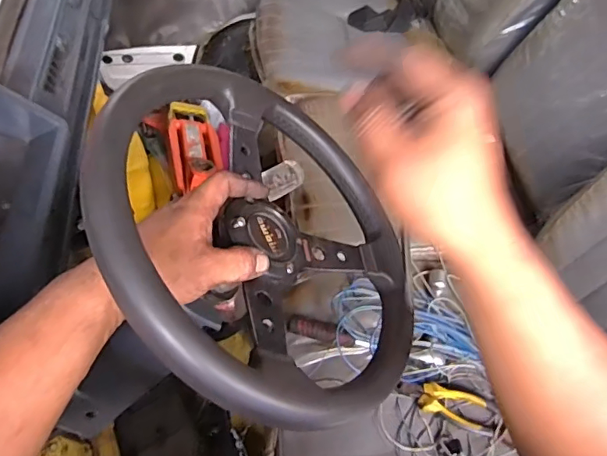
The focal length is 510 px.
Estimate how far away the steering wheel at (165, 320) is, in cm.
43.9
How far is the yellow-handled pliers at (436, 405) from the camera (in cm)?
73.9
